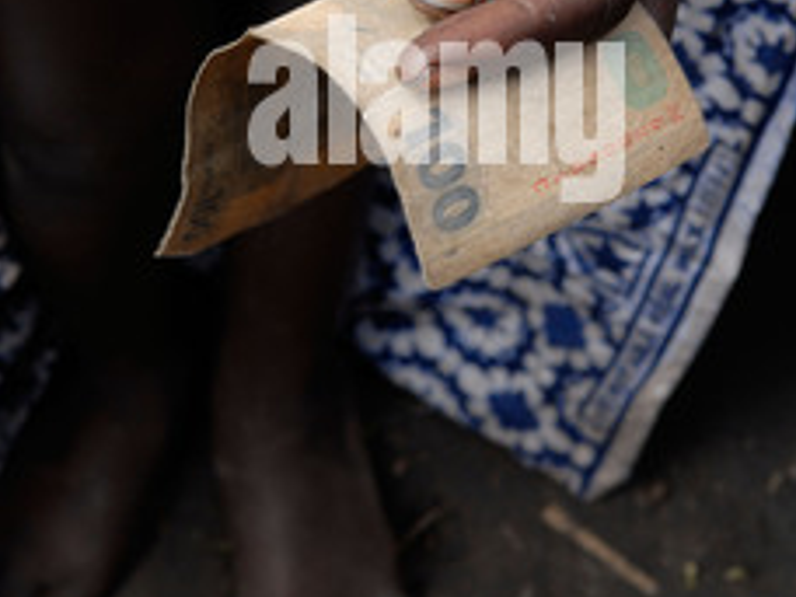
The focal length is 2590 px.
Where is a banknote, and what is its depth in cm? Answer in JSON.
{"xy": [441, 137], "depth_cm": 54.5}
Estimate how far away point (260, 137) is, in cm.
61.2
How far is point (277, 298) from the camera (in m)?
0.796
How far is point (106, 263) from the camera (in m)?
0.775
